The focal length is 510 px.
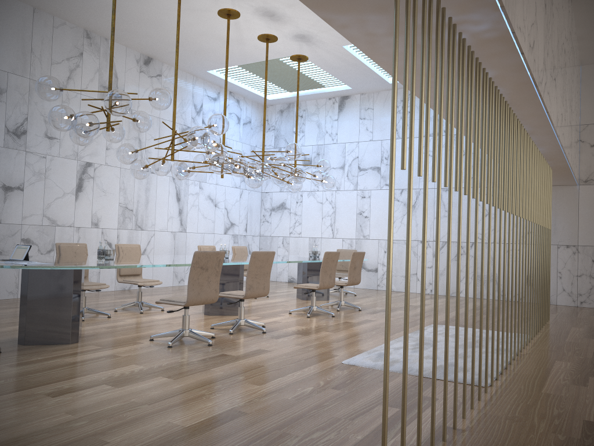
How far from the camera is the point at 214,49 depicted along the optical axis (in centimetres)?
1056

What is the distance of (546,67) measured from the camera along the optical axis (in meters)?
4.88

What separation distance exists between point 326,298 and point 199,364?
5635 mm

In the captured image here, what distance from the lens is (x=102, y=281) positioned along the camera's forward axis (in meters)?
10.1

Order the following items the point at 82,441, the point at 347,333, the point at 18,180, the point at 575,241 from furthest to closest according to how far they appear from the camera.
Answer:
the point at 575,241 > the point at 18,180 > the point at 347,333 > the point at 82,441

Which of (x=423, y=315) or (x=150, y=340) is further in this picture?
(x=150, y=340)

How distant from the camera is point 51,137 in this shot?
918cm

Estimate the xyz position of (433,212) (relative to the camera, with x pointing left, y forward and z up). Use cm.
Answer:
(-323, 1217, 24)

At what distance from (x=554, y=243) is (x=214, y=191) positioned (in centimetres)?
790

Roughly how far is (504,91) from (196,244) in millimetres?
9181

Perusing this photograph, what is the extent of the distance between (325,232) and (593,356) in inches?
336

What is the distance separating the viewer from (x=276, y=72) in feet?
40.0

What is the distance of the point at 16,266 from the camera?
4358mm

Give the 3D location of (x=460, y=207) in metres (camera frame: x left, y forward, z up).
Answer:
(-1.03, 3.23, 0.10)

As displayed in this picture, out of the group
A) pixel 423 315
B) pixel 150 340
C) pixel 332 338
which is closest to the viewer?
pixel 423 315

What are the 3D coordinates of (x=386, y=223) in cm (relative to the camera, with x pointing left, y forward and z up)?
(-222, 1276, -2)

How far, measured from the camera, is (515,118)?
5027 millimetres

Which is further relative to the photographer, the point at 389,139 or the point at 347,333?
the point at 389,139

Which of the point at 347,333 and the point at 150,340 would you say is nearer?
the point at 150,340

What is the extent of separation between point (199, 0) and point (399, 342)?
624 cm

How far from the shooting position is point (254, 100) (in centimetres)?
1431

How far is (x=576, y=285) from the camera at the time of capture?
10.6 meters

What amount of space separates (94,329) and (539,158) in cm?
607
